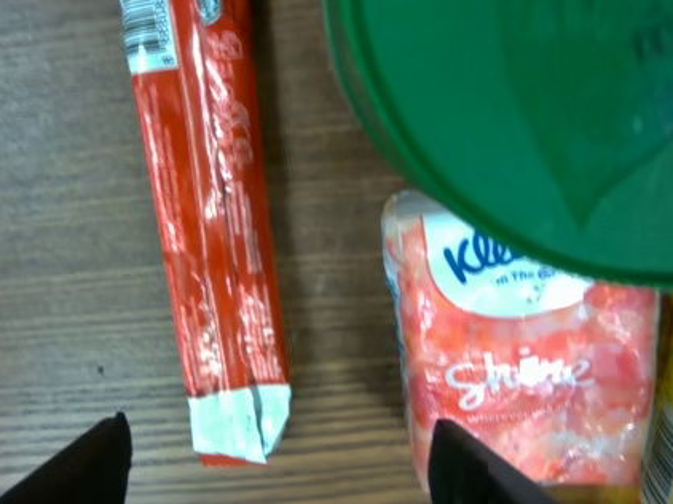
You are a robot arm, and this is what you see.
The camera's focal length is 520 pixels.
**Question:** From fingertips to the barcode at pixel (x=669, y=436), what's the distance? Answer in a sentence.
**Answer:** The gap between the jaw tips and the barcode at pixel (x=669, y=436) is about 10 cm.

**Question:** Left of the end effector or right of it, where's the red stick packet at pixel (x=185, y=13)? Answer in a sentence.
**Answer:** Relative to the gripper, the red stick packet at pixel (x=185, y=13) is on the left.

**Question:** How far must you still advance to be level with the red stick packet at pixel (x=185, y=13)? Answer in a sentence.
**Answer:** Moving straight along its axis, the tool tip reaches the level of the red stick packet at pixel (x=185, y=13) after 5 cm.

